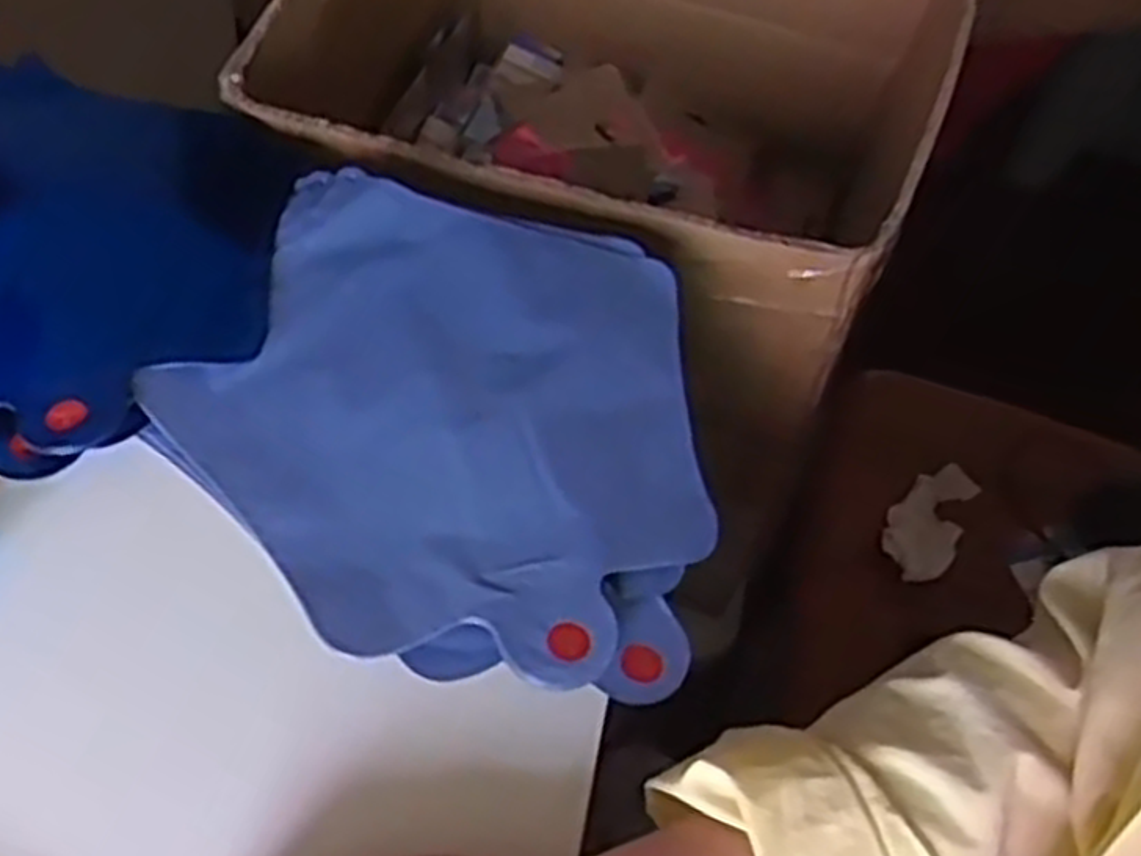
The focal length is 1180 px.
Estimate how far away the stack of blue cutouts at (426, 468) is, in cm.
48.8
